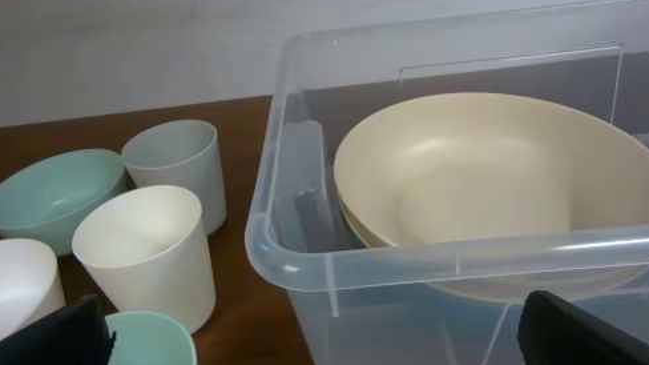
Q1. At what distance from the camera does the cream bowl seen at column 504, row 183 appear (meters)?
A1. 0.340 meters.

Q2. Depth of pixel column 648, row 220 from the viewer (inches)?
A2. 9.8 inches.

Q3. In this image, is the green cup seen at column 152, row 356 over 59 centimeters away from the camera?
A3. No.

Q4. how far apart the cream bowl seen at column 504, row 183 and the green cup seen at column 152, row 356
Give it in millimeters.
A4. 274 millimeters.

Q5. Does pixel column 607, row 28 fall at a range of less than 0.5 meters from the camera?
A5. Yes.

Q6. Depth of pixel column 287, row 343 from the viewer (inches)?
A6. 11.2 inches.

